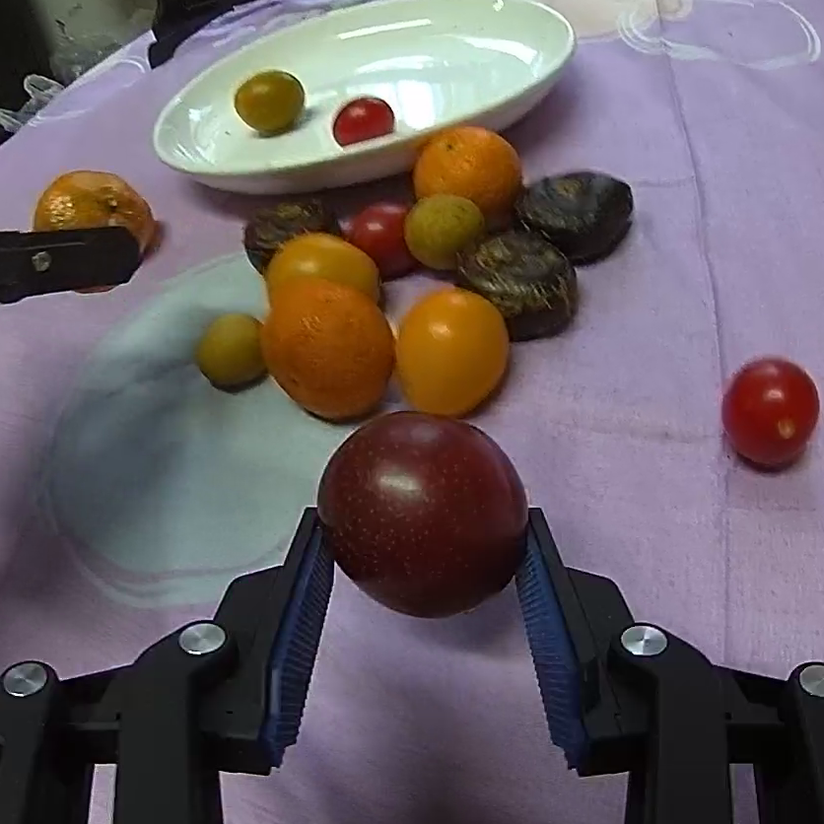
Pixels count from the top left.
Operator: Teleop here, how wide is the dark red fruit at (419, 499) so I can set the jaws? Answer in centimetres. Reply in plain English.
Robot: The width across the dark red fruit at (419, 499) works out to 3.9 cm.
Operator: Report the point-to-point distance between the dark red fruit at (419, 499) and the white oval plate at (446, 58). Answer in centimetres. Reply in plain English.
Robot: A straight line from the dark red fruit at (419, 499) to the white oval plate at (446, 58) would be 34.5 cm long.
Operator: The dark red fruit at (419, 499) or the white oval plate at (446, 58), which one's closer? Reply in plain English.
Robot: From the camera's viewpoint, the closer of the white oval plate at (446, 58) and the dark red fruit at (419, 499) is the dark red fruit.
